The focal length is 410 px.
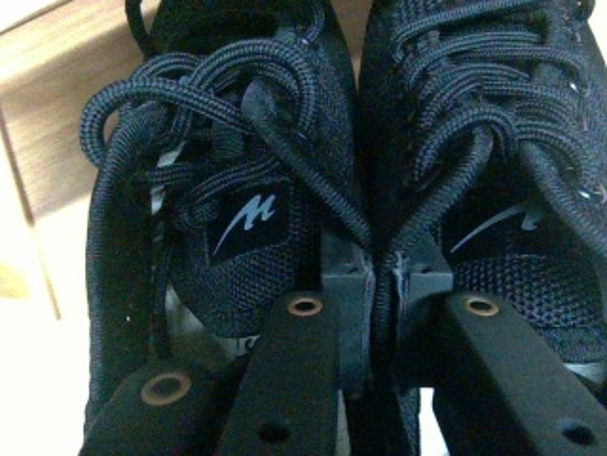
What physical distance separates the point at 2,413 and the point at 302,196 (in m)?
0.207

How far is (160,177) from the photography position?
99 millimetres

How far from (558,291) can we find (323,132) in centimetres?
6.1

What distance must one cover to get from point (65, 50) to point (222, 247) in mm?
227

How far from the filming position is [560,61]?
3.65 inches

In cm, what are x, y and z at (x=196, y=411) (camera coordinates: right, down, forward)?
(-1.4, 2.5, 5.6)

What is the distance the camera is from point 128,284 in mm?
97

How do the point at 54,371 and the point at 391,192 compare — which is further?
the point at 54,371

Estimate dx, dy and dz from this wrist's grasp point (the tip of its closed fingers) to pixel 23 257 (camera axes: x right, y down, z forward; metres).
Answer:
(-0.159, 0.007, 0.105)

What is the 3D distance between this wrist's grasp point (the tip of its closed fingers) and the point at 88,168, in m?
0.182

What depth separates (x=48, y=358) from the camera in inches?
7.84

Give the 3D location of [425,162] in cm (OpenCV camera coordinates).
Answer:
(2.5, -1.4, 8.4)

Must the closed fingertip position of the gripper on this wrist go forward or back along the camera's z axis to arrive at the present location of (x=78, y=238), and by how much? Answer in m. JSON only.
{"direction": "forward", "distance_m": 0.106}

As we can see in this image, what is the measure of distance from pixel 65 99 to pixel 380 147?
0.707 ft

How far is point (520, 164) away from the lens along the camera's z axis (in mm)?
84

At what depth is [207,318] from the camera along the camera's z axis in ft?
0.313

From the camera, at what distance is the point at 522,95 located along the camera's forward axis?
0.293 ft

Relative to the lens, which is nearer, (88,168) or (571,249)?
(571,249)

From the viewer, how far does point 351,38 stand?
22.5 cm

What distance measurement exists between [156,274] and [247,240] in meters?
0.026

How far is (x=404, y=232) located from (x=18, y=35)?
0.953 ft

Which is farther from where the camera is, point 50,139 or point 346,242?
point 50,139

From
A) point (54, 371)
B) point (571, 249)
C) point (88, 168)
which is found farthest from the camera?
point (88, 168)

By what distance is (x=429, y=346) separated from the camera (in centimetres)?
8.0

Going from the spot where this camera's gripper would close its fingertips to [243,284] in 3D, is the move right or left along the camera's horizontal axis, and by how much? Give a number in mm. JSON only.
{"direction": "left", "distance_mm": 30}

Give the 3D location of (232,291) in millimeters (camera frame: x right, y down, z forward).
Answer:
(-16, 14, 94)

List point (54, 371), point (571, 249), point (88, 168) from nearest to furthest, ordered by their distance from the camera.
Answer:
1. point (571, 249)
2. point (54, 371)
3. point (88, 168)
